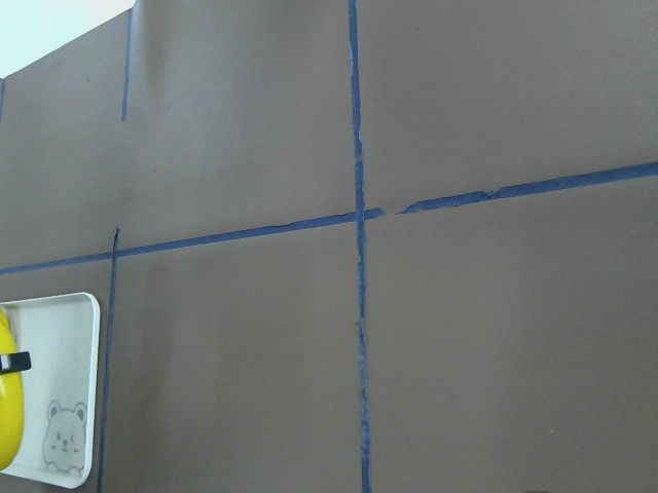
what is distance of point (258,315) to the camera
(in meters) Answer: 0.538 meters, roughly.
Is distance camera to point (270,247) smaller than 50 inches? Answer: Yes
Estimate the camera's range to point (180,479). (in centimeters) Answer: It's about 56.2 centimeters away.
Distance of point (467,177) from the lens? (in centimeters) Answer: It's roughly 43.7 centimeters from the lens.
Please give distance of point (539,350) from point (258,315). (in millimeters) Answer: They're about 293 millimeters apart.
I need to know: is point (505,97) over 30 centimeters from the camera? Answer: Yes
